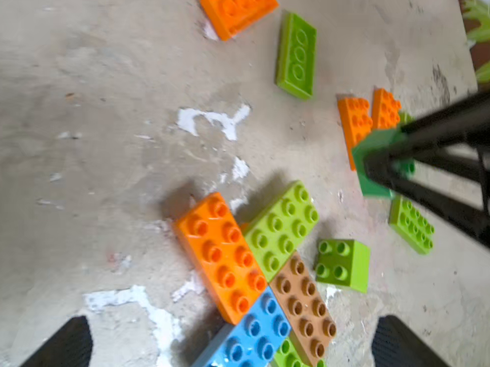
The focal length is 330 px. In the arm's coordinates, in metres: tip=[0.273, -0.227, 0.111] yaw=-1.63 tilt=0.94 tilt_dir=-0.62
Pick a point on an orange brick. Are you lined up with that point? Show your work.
Orange brick: at (209, 233)
Where the gripper would land, going straight down: (121, 298)
Gap right in the picture: about 0.038 m
Gap up in the picture: about 0.030 m
Picture right, in the arm's axes = (cos(yaw), sin(yaw)) = (cos(-1.63), sin(-1.63)) = (-0.059, -0.998)
Picture up, in the arm's axes = (-sin(yaw), cos(yaw)) = (0.998, -0.059)
Move = gap right * picture right + gap up * picture up = 0.038 * (-0.059, -0.998) + 0.030 * (0.998, -0.059) = (0.028, -0.040) m
Goal = tip + move = (0.273, -0.227) + (0.028, -0.040) = (0.301, -0.267) m
Distance to move = sqrt(0.028^2 + (-0.040)^2) = 0.049 m
Lined up (within 0.02 m)? 0.049 >= 0.02, so no
